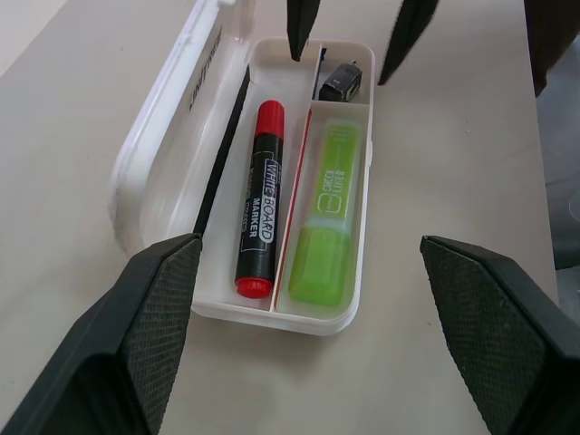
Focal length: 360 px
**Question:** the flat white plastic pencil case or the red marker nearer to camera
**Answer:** red marker

